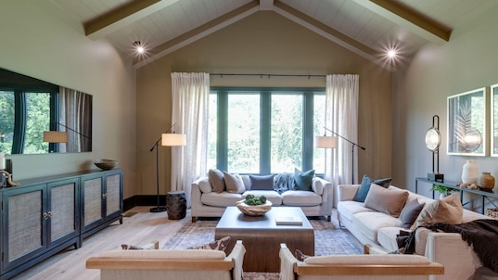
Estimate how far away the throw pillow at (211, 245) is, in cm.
165.8
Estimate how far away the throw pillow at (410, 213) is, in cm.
287.4
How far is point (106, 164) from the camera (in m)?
4.191
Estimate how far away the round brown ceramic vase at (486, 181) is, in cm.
319.3
